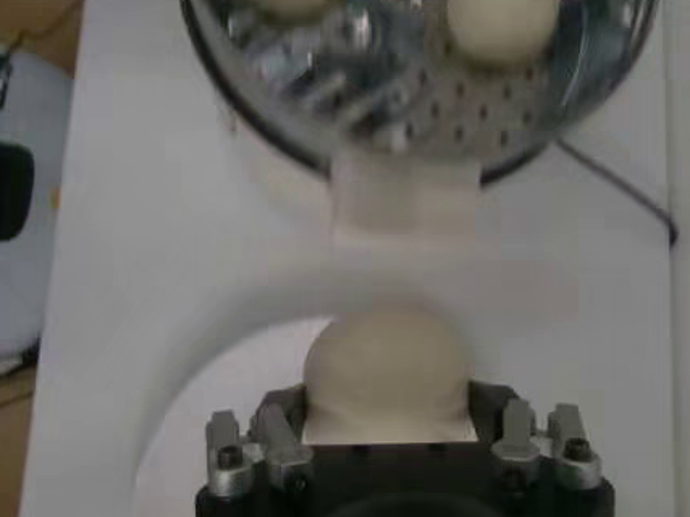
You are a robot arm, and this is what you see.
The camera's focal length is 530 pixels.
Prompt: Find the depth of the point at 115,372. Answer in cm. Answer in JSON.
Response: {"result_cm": 45.3}

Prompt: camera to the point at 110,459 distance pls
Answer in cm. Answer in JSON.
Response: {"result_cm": 44.1}

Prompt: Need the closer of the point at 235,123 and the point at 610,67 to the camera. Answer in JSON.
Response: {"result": "point at 610,67"}

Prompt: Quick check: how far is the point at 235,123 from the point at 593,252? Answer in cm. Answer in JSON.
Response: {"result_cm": 37.4}

